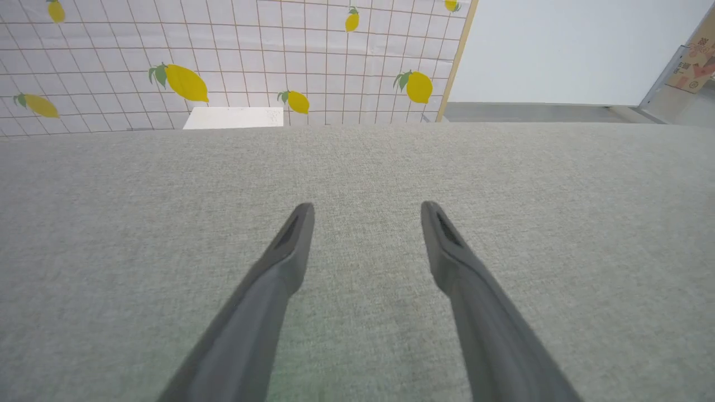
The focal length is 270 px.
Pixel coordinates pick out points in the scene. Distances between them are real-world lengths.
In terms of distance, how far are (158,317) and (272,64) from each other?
0.644m

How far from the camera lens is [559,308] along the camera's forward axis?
0.403ft

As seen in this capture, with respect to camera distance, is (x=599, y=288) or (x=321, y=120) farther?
(x=321, y=120)

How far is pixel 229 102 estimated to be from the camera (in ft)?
2.214

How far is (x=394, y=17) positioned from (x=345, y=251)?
0.652 meters

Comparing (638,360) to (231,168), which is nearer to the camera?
(638,360)

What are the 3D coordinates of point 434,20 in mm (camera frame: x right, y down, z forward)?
(185, -404, 642)

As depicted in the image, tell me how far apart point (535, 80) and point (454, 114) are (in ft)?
1.080

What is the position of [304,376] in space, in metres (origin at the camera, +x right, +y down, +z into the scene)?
(-0.019, 0.067, 0.096)

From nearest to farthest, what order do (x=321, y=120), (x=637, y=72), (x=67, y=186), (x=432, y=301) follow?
(x=432, y=301) < (x=67, y=186) < (x=321, y=120) < (x=637, y=72)

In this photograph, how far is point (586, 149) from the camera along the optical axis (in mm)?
255

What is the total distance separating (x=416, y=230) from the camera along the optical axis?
0.152m

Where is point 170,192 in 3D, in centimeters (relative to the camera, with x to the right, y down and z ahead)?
(-11.2, 0.2, 16.1)

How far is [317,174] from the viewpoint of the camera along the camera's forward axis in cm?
18.6

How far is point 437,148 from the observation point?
232 mm

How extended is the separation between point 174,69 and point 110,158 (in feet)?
1.758

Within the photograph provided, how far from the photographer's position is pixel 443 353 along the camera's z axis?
0.105 metres

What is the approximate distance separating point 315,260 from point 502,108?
1.167 m

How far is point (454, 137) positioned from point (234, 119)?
557 mm

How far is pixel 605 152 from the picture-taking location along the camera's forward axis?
0.253 m

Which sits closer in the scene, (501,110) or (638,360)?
(638,360)

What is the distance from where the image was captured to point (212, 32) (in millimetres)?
567

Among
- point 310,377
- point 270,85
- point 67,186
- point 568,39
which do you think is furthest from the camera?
point 568,39
